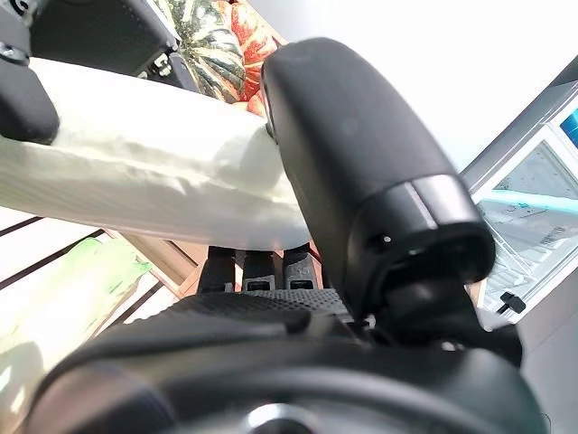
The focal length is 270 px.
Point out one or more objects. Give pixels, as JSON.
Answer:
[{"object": "stalk", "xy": [135, 172]}]

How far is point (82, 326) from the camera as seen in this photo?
31.0 centimetres

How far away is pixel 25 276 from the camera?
1.001 feet

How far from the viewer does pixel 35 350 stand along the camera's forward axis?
27.3 cm
